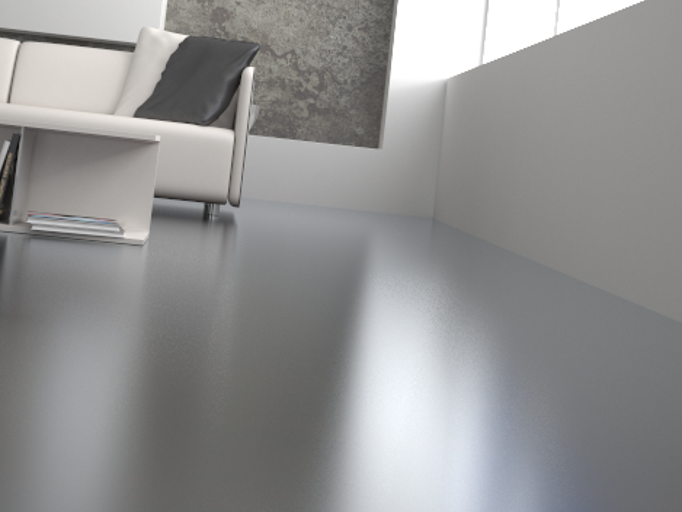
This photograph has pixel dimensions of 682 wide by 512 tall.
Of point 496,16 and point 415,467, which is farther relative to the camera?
point 496,16

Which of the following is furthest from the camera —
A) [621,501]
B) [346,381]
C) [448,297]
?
[448,297]

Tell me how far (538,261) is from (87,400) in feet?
11.5

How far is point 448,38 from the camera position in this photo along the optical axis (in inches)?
310

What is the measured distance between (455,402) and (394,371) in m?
0.21

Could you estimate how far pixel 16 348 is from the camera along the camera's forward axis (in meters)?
1.80

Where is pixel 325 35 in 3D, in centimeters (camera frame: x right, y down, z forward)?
(-10, -141, 811)

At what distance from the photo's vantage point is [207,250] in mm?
3738

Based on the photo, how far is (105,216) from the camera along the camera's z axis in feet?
12.9

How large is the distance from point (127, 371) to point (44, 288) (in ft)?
2.66

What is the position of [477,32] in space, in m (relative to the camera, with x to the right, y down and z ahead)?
(0.85, -1.39, 7.88)

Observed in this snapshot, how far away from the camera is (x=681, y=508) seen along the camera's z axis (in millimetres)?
1327

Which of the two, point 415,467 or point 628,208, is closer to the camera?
point 415,467

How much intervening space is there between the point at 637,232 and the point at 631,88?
0.46 metres

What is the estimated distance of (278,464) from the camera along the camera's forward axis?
1316 millimetres

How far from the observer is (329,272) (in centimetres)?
348

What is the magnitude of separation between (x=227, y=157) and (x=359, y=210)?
251 centimetres

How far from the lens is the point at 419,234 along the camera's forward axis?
5.88 meters

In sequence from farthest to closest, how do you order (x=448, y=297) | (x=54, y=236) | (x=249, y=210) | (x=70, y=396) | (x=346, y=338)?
(x=249, y=210) → (x=54, y=236) → (x=448, y=297) → (x=346, y=338) → (x=70, y=396)

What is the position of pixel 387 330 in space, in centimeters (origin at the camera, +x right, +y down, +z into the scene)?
(9, 14, 242)

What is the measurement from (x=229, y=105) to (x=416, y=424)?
13.7ft

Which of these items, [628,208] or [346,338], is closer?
[346,338]

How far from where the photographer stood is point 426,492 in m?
1.27
